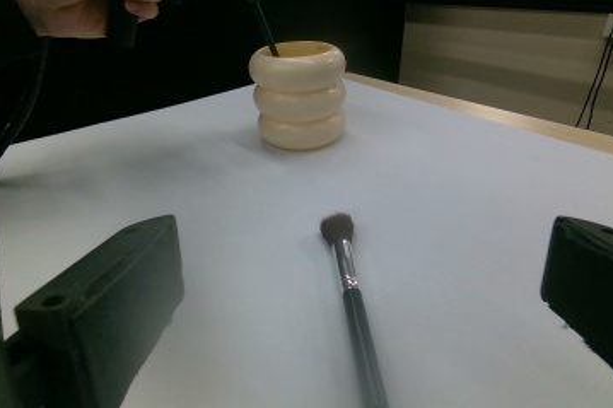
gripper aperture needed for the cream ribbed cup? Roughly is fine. 10 centimetres
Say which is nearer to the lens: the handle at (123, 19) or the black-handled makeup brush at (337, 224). the black-handled makeup brush
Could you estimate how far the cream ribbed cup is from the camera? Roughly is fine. 37 centimetres
